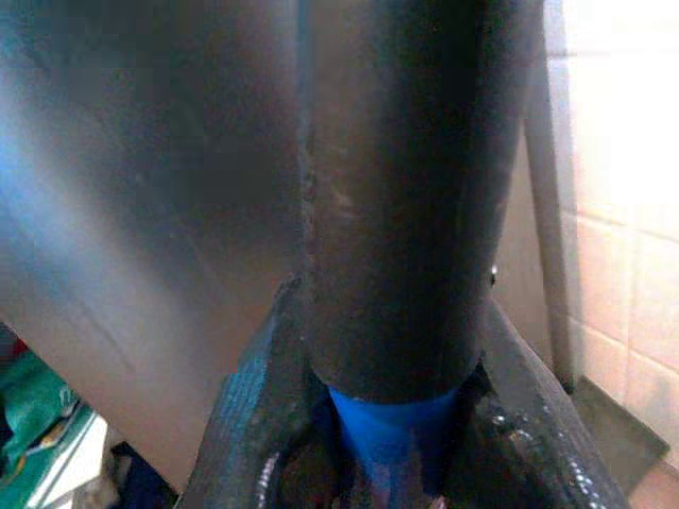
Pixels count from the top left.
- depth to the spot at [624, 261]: 58 cm.
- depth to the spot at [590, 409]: 81 cm.
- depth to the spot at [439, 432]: 6 cm.
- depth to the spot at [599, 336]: 71 cm.
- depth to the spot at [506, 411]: 6 cm.
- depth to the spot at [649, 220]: 51 cm.
